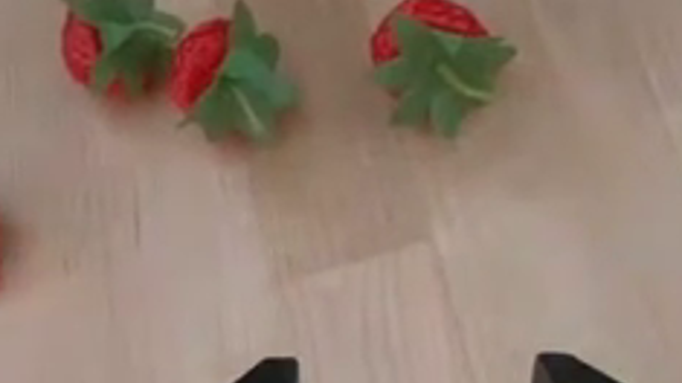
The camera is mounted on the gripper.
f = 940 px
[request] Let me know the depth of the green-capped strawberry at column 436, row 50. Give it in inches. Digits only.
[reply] 9.8
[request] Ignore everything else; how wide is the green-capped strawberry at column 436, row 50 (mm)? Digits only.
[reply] 34
